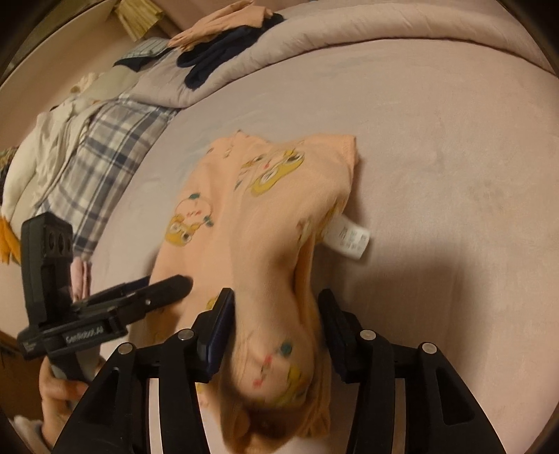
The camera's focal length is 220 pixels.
- nearer item, the spot at (425, 208) vs the spot at (132, 104): The spot at (425, 208).
- the spot at (182, 135) distance to camera: 434 millimeters.
- plaid blanket position in the image: (105, 154)
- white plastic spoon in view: No.
